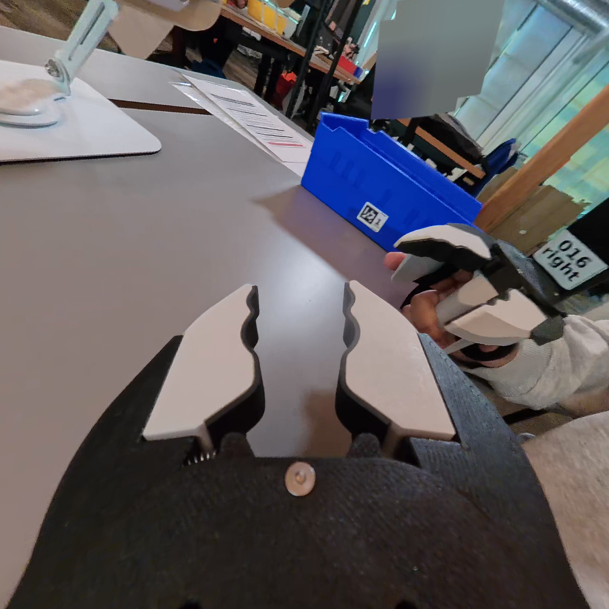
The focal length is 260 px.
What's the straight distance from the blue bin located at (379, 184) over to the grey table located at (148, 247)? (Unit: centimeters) 30.4 cm.
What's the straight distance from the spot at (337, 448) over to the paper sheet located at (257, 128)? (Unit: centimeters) 56.6 cm.
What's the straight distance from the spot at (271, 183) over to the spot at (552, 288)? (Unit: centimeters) 34.9 cm.
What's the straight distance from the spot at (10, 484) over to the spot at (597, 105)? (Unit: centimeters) 315.5 cm.
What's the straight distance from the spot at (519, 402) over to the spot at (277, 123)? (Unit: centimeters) 67.6 cm.
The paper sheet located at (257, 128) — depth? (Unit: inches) 19.8 in.
